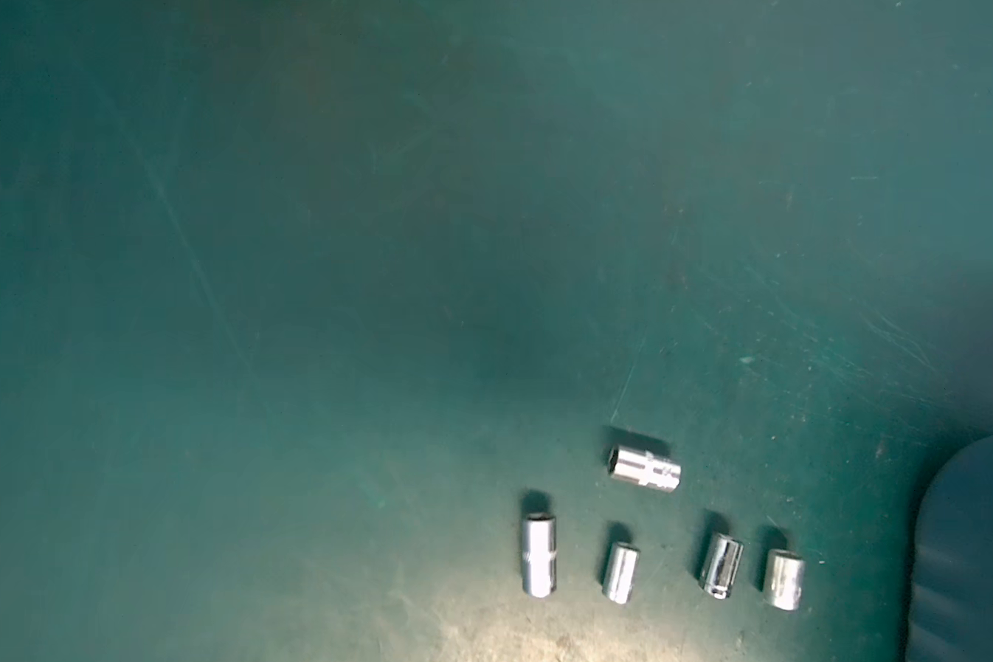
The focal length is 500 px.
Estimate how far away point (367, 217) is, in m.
0.171
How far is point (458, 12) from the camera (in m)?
0.173
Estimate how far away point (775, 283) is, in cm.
19.6
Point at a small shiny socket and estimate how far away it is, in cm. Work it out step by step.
Position in the image: (623, 554)
Edge pixels: (614, 602), (626, 544)
Span in the image = √((626 − 614)² + (602 − 544)²) = 59 px
Real span ≈ 2.1 cm
Distance from the camera = focal length × real span / span in the image = 500 × 2.1 / 59 = 17.8 cm
